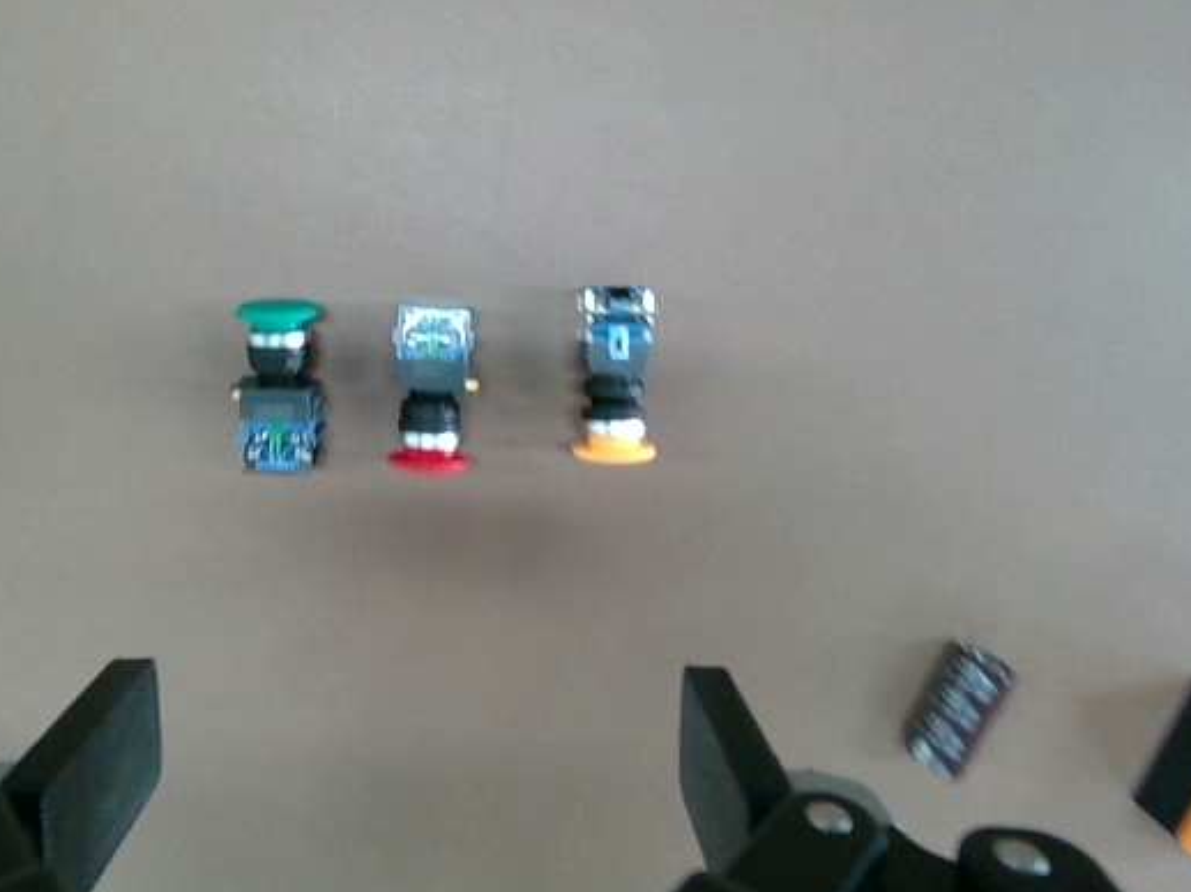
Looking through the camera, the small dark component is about 43.8 centimetres away.
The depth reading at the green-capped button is 40.7 centimetres.
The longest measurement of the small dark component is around 6.6 centimetres.
